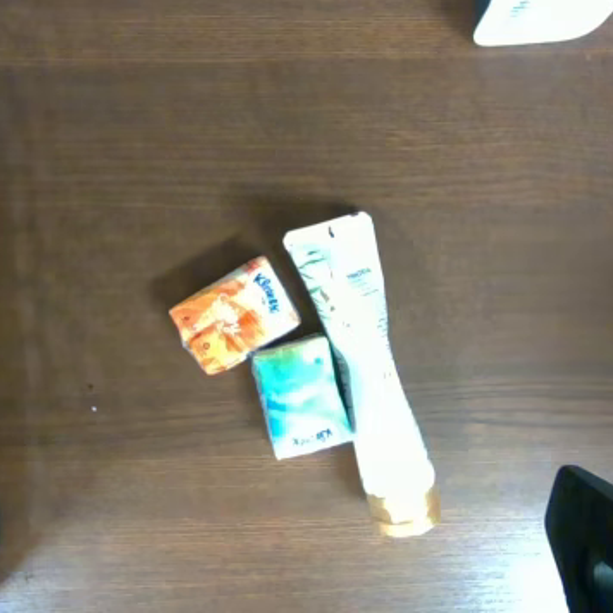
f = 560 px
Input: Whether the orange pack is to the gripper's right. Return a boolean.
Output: False
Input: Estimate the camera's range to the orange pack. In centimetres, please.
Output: 37.3
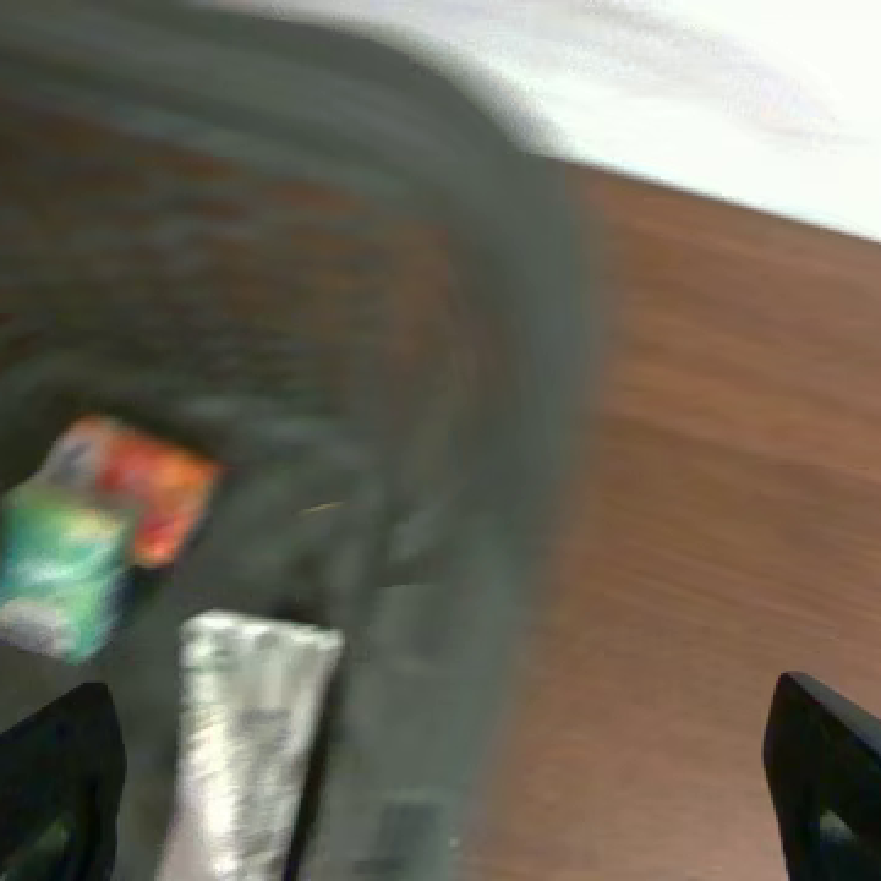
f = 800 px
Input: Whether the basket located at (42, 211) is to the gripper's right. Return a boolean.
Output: False
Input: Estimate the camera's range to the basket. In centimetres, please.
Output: 27.6
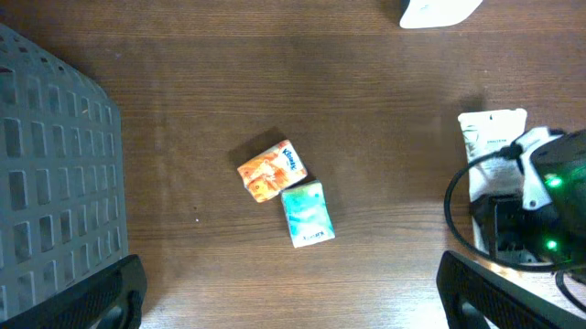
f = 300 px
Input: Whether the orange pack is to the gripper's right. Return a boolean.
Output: False
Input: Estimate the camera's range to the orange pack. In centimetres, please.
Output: 37.3
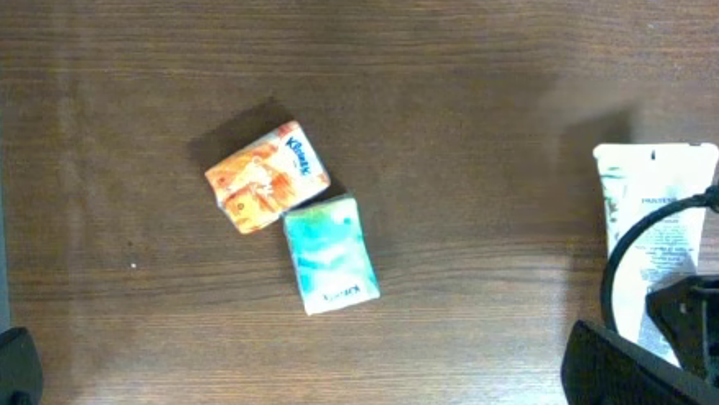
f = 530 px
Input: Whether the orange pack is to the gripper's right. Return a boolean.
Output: False
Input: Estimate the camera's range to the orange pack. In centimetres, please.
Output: 37.5
